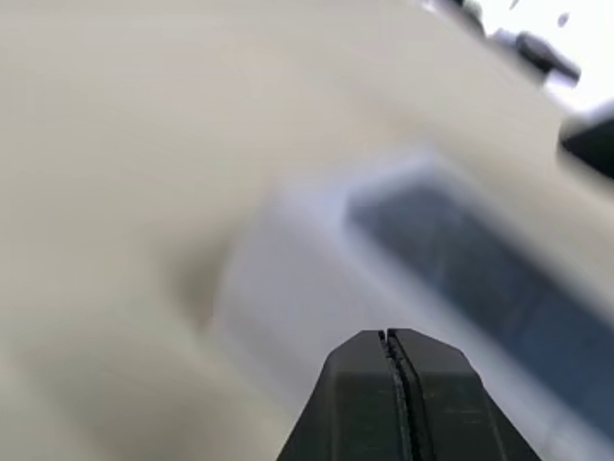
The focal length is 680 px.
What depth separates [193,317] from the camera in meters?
0.17

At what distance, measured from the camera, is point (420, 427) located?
6.7 cm

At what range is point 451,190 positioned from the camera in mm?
192

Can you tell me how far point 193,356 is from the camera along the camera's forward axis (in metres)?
0.16

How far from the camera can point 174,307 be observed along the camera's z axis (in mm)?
174

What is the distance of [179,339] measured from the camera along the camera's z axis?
166 millimetres

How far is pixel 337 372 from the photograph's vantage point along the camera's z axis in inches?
2.97

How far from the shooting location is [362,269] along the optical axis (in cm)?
13.2

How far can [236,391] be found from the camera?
16.1cm
